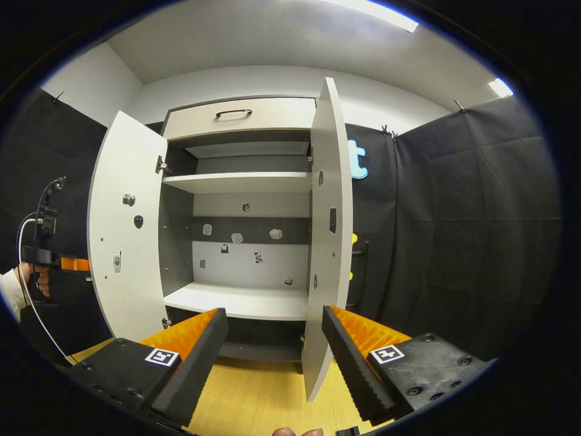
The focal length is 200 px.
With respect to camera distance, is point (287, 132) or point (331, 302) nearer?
point (331, 302)

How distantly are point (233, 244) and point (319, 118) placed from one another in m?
0.532

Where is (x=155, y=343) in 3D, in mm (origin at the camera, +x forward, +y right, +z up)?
(65, -73, -79)

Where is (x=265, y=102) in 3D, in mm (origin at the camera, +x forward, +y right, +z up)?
(439, -60, 359)

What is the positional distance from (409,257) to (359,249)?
283 millimetres

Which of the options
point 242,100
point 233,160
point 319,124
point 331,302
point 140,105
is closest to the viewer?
point 331,302

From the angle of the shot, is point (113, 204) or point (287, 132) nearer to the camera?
point (113, 204)

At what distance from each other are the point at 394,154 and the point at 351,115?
0.373 m

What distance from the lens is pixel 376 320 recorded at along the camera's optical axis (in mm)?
921

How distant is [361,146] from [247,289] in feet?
3.199

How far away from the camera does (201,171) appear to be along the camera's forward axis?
655 millimetres

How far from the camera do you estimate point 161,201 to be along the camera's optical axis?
433 millimetres

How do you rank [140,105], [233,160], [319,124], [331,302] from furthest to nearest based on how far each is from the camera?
1. [140,105]
2. [233,160]
3. [319,124]
4. [331,302]

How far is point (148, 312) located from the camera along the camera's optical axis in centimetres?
31.6

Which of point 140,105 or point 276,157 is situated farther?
point 140,105

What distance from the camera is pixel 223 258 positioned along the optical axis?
651 mm

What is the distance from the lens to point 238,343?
1.526 ft

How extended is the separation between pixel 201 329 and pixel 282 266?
1.903 ft

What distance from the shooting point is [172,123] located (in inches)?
15.79

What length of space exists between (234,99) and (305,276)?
2.272 ft

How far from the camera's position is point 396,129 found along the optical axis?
1.023 meters

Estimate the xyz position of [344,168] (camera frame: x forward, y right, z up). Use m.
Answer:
(0.205, 0.061, 0.062)

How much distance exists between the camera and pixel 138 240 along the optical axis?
1.067 feet
